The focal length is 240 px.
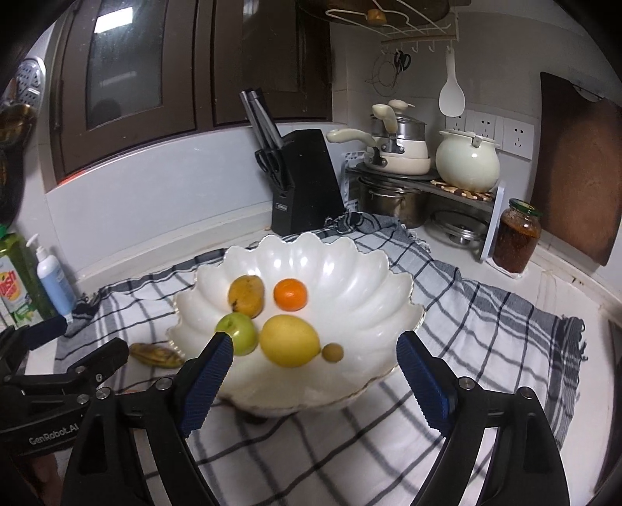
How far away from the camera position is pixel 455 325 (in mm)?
291

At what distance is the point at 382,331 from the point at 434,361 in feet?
0.641

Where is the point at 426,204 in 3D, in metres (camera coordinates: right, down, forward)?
(0.284, -0.160, 0.549)

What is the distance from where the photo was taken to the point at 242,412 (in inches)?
8.03

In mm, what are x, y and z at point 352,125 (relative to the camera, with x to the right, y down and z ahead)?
(109, -413, 604)

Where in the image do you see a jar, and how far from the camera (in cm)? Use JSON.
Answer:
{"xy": [517, 241], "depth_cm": 35.2}

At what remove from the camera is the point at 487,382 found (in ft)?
0.677

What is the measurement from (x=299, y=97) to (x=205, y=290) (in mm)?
567

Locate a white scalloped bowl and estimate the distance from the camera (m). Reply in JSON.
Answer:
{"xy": [361, 280], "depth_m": 0.339}

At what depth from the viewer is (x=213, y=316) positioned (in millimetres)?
290

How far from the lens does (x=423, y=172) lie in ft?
1.642

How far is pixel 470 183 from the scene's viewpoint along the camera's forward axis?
1.340 feet

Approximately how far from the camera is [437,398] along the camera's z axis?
0.214 ft

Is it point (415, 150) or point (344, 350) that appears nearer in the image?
point (344, 350)

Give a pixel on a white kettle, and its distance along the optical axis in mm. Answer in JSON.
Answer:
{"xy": [466, 163], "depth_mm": 390}

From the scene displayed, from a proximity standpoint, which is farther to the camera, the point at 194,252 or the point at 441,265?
the point at 194,252

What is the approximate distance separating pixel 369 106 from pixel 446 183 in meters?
0.342

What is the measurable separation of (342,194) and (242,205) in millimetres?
261

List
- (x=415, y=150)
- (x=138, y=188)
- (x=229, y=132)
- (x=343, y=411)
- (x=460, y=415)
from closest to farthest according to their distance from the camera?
(x=460, y=415), (x=343, y=411), (x=138, y=188), (x=229, y=132), (x=415, y=150)

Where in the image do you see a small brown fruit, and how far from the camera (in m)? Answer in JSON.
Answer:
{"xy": [332, 352], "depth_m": 0.243}

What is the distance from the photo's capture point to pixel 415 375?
0.279 feet
